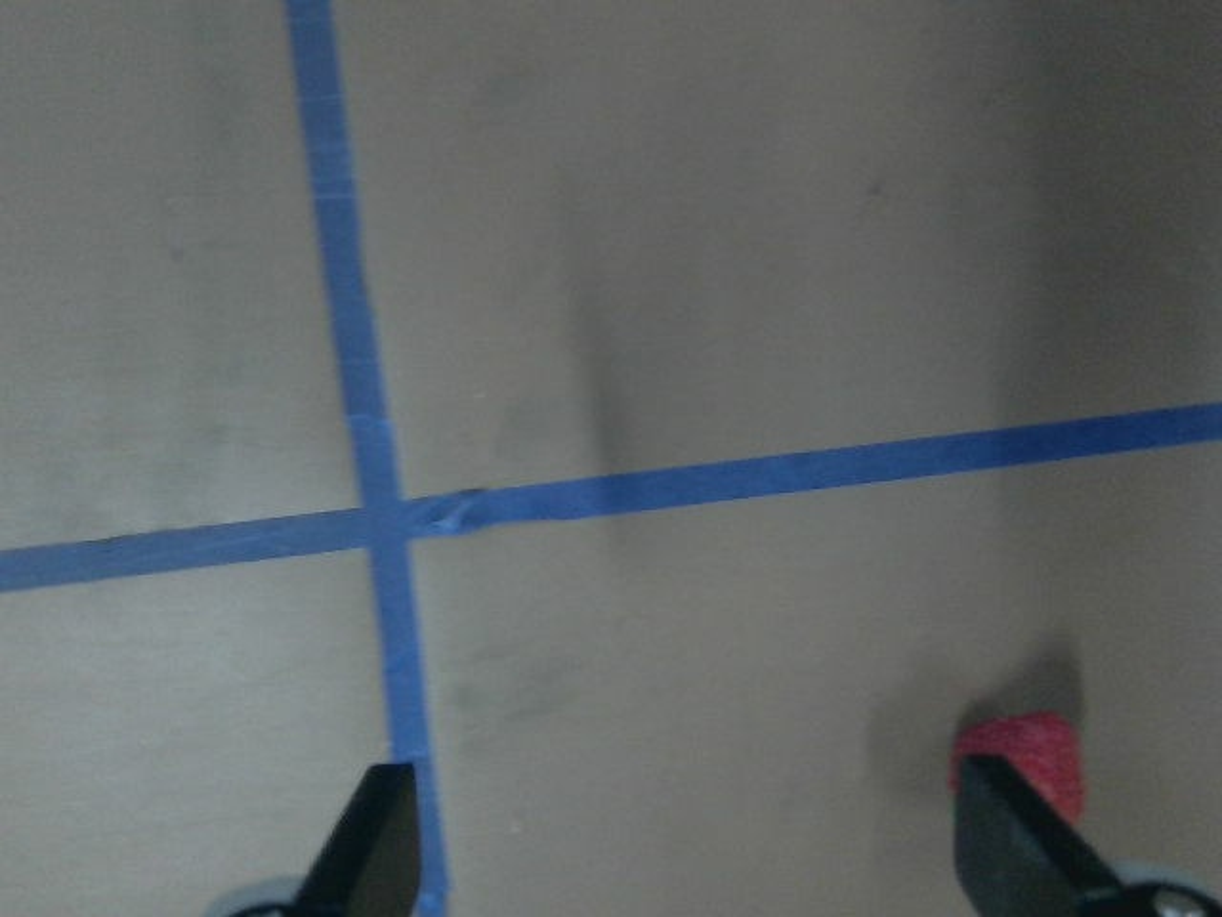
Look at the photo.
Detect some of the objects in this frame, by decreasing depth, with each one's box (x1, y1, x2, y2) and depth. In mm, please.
1. blue tape: [399, 403, 1222, 539]; 217 mm
2. blue tape: [0, 510, 367, 592]; 215 mm
3. blue tape: [286, 0, 447, 913]; 194 mm

